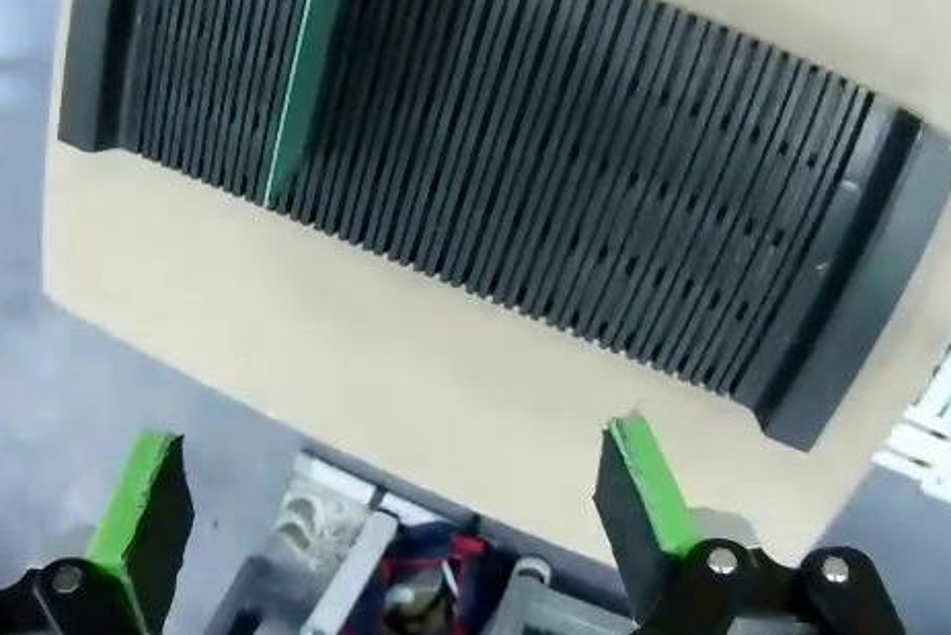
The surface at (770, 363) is 2 centimeters above the table.
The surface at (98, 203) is 0 centimeters above the table.
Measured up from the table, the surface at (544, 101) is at 2 centimeters.
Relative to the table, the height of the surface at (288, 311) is 0 centimeters.
